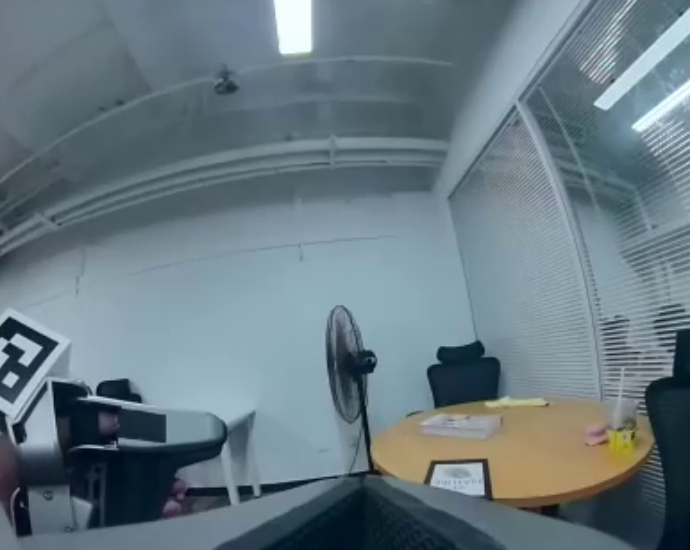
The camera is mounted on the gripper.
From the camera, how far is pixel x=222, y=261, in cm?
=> It's about 244.7 cm away.
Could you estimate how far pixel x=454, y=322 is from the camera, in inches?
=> 86.9 in from the camera.
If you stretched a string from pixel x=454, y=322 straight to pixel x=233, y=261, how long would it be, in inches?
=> Estimated: 81.1 in.
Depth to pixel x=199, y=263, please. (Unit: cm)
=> Its depth is about 244.0 cm.
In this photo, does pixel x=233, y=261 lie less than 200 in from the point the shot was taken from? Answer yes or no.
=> yes
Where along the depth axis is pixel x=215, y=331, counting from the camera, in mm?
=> I'd estimate 2230 mm.
